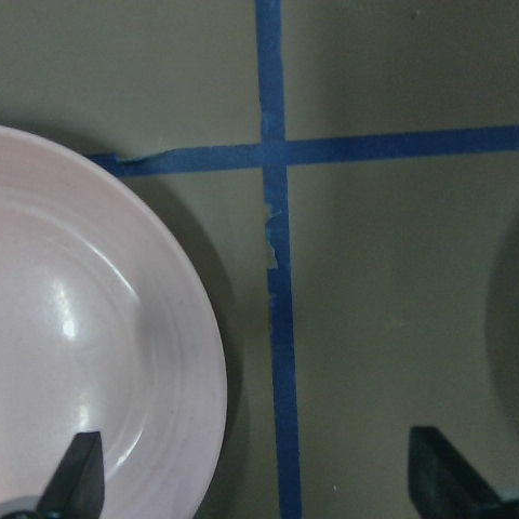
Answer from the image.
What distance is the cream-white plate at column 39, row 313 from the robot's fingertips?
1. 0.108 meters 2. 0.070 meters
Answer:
1
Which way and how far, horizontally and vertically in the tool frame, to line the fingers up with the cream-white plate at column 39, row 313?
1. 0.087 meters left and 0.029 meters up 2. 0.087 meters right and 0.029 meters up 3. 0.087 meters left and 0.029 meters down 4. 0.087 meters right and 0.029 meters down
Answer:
1
